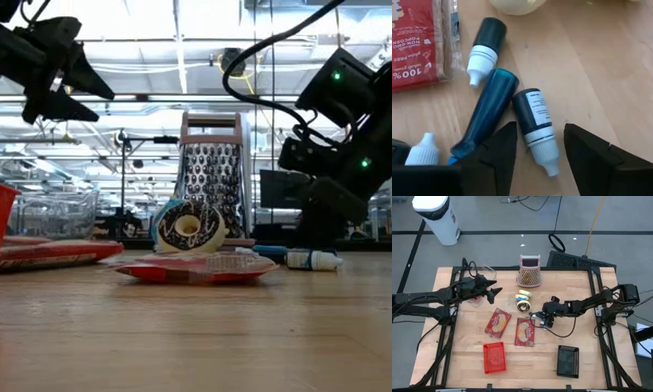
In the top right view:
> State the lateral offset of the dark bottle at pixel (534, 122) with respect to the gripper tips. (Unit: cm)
left by 0.4 centimeters
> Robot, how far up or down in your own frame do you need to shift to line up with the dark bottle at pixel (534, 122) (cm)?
up by 1.0 centimeters
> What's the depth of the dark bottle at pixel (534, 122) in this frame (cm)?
9.7 centimeters
